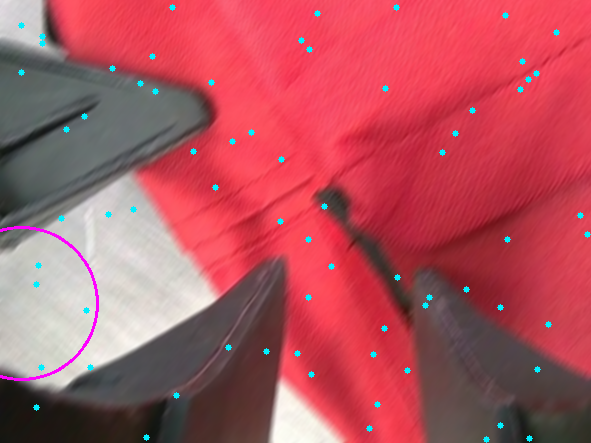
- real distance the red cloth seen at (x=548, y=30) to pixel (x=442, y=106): 28 mm
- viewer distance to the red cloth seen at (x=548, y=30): 121 mm
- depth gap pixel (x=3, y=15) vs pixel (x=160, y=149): 126 mm
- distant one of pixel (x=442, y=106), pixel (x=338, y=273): Pixel (x=338, y=273)
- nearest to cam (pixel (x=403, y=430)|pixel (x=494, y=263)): Pixel (x=494, y=263)
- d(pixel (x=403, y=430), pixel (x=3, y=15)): 294 mm
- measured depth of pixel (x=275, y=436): 269 mm
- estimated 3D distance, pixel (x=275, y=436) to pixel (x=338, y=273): 111 mm
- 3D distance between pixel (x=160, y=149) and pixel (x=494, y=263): 114 mm
